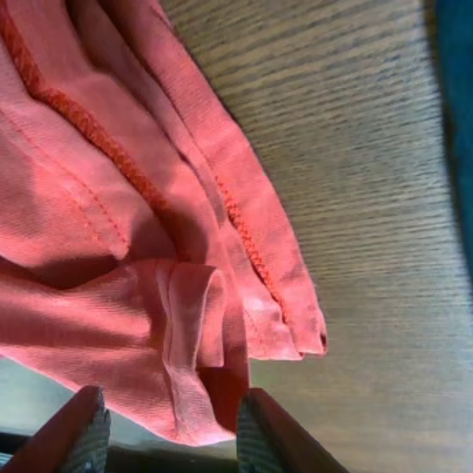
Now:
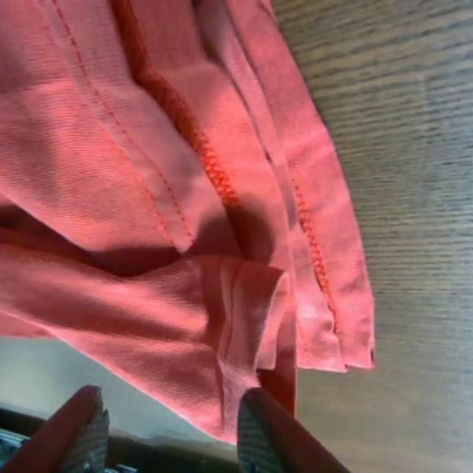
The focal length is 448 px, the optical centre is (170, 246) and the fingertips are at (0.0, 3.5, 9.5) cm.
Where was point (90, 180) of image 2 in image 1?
[15, 198]
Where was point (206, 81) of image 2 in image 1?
[102, 91]
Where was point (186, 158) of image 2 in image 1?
[104, 167]
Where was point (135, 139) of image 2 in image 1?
[50, 153]
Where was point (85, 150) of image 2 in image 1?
[6, 168]
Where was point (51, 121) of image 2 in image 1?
out of view
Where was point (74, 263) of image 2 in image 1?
[15, 280]
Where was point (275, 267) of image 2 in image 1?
[209, 265]
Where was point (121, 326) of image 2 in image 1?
[68, 338]
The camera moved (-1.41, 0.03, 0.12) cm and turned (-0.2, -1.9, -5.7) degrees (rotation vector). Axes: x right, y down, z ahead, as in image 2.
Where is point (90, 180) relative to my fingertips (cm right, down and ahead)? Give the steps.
Same point in image 1: (15, 198)
Lens distortion: small
With the camera's turn undone = (15, 198) rotated by (0.2, 1.9, 5.7) degrees = (37, 183)
Disparity in x = 37 - 90 = -53 px
Pixels from centre = 37 - 170 = -133 px
Depth = (focal length × move right - pixels from centre × move ahead) / disparity = (448 × (-1.41) - (-133) × 0.12) / (-53) = (-631.68 - (-15.96)) / (-53) = -615.72 / (-53) = 11.6 cm
Right of the camera = (x - centre x) × depth / focal length = (90 - 170) × 11.6 / 448 = -2.1 cm
Down from the camera = (y - centre y) × depth / focal length = (180 - 246) × 11.6 / 448 = -1.7 cm
Offset = (right, down, depth) - fingertips = (-2.1, -1.7, 11.6) - (0.0, 3.5, 9.5) = (-2.1, -5.2, 2.1) cm
Would closing now pinch that exact spot? no
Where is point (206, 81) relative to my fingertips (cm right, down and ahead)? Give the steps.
Same point in image 1: (102, 91)
Lens distortion: small
With the camera's turn undone = (102, 91) rotated by (0.2, 1.9, 5.7) degrees = (133, 85)
Disparity in x = 133 - 206 = -73 px
Pixels from centre = 133 - 170 = -37 px
Depth = (focal length × move right - pixels from centre × move ahead) / disparity = (448 × (-1.41) - (-37) × 0.12) / (-73) = (-631.68 - (-4.44)) / (-73) = -627.24 / (-73) = 8.6 cm
Right of the camera = (x - centre x) × depth / focal length = (206 - 170) × 8.6 / 448 = 0.7 cm
Down from the camera = (y - centre y) × depth / focal length = (81 - 246) × 8.6 / 448 = -3.2 cm
Offset = (right, down, depth) - fingertips = (0.7, -3.2, 8.6) - (0.0, 3.5, 9.5) = (0.7, -6.7, -0.9) cm
Would closing now pinch that exact spot? no
